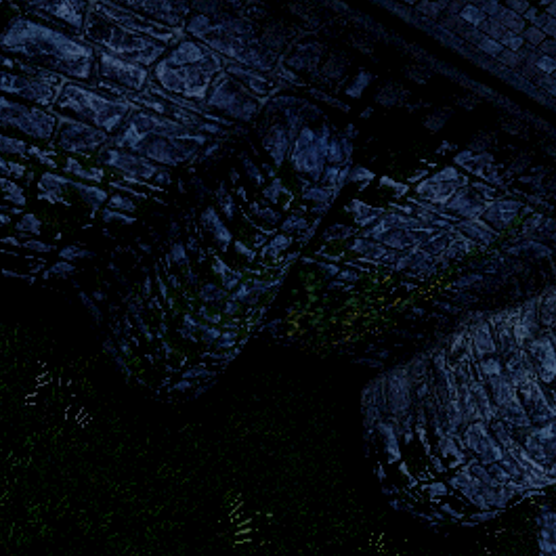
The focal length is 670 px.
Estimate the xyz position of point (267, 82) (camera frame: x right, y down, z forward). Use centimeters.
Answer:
(-20, -262, 1013)

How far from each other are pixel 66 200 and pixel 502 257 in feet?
28.6

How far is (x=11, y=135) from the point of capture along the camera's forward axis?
10109mm

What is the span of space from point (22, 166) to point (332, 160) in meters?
4.76

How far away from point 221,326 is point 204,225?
1.82 meters

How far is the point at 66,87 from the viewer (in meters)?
9.63

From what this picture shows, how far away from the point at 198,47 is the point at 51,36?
1.87 meters

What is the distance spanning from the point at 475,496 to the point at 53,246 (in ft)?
33.6

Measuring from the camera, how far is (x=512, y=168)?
12.1m

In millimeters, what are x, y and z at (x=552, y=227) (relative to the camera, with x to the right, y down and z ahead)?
(5262, -822, 13907)

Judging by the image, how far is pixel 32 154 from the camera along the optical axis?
10.4 meters

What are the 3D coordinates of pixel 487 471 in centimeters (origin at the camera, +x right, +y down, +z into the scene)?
(438, 413, 1400)

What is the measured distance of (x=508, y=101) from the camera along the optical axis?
34.8ft

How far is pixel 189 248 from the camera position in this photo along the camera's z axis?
11412 millimetres

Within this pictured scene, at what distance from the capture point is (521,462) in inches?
528

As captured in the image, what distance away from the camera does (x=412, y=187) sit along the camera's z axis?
12356 mm

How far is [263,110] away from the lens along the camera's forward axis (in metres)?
10.5
